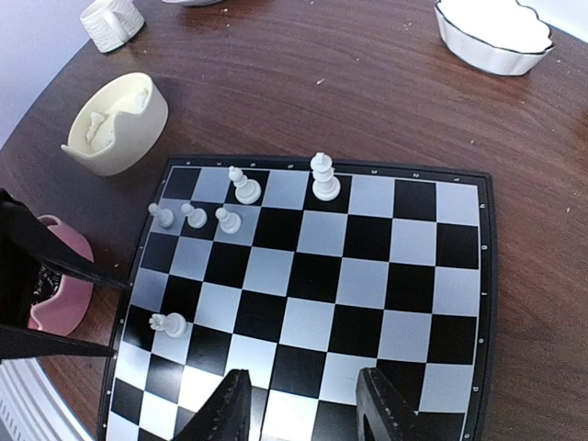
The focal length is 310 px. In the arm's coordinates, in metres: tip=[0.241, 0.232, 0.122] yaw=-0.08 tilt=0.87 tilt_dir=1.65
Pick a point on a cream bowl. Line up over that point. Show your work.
Cream bowl: at (115, 124)
Spot straight below the gripper: (333, 370)
Gap right in the image ≈ -0.190 m
Gap up in the image ≈ 0.202 m
Image right, in the arm's axes = (cos(yaw), sin(yaw)) = (cos(-0.08), sin(-0.08)) = (0.997, -0.080)
Image up, in the arm's axes = (-sin(yaw), cos(yaw)) = (0.080, 0.997)
Move = gap right × image right + gap up × image up = -0.190 × (0.997, -0.080) + 0.202 × (0.080, 0.997) = (-0.173, 0.217) m
New position = tip + move = (0.241, 0.232) + (-0.173, 0.217) = (0.068, 0.449) m
Length of the move = √((-0.173)² + 0.217²) = 0.278 m
Lined up already (within 0.02 m)? 0.278 ≥ 0.02, so no
